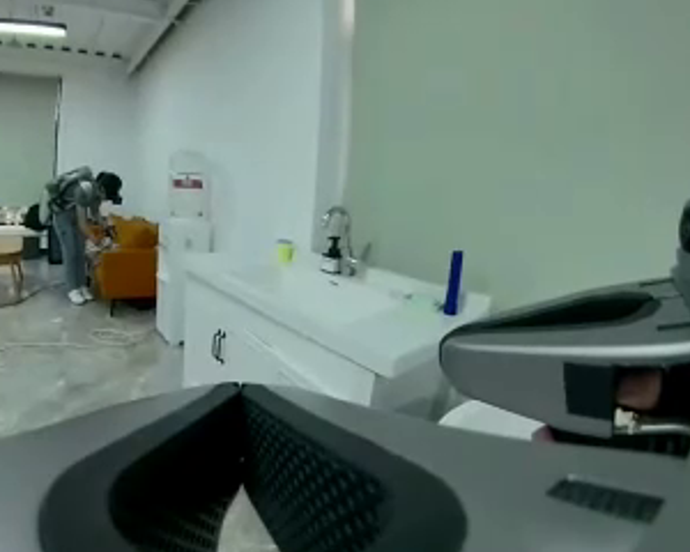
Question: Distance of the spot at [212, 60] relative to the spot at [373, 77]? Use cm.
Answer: 146

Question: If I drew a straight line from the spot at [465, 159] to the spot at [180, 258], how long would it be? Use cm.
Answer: 176

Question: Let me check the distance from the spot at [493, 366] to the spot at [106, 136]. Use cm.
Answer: 506

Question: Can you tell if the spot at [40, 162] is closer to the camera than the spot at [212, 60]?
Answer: no

